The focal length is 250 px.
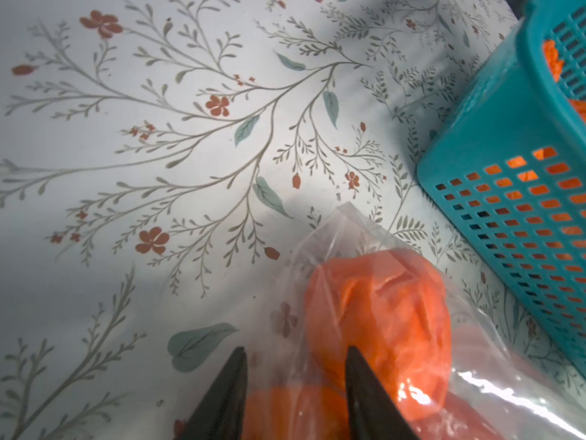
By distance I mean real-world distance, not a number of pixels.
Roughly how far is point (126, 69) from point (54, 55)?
0.03 meters

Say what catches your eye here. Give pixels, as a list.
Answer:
- bagged orange [285, 411]

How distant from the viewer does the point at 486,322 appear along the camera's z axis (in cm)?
20.4

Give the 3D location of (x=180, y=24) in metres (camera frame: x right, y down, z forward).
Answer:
(-0.076, -0.123, 0.167)

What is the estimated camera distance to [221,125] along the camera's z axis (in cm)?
15.9

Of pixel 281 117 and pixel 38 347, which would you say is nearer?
pixel 38 347

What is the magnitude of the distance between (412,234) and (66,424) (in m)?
0.22

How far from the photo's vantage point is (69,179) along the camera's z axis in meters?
0.12

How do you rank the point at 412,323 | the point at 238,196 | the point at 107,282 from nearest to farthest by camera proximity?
the point at 412,323
the point at 107,282
the point at 238,196

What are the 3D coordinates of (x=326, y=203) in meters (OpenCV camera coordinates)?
(0.024, -0.011, 0.175)

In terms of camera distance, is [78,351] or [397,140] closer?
[78,351]

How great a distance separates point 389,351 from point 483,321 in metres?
0.17

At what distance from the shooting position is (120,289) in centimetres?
11.8

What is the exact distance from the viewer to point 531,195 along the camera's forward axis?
150 mm

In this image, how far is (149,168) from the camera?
0.14 meters

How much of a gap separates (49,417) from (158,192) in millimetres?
98

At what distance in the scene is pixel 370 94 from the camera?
0.734ft

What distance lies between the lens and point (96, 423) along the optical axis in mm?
103
